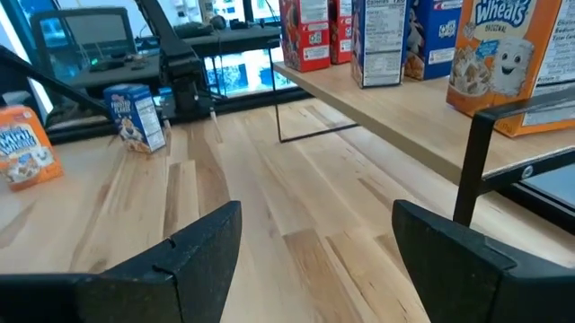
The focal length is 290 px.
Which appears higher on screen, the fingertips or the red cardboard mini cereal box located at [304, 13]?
The red cardboard mini cereal box located at [304, 13].
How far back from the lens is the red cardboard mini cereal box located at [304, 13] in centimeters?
35.6 cm.
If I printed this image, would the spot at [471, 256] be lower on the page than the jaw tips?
Yes.
